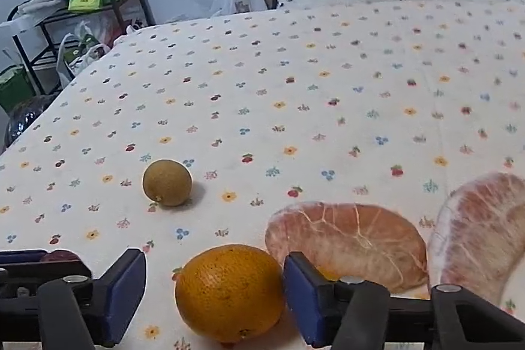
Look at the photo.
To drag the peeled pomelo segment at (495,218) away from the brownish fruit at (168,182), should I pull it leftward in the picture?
No
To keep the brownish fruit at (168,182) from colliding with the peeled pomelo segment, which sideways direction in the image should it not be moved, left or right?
Right
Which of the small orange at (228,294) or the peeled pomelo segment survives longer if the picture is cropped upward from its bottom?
The peeled pomelo segment
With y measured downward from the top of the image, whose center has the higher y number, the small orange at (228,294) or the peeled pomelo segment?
The small orange
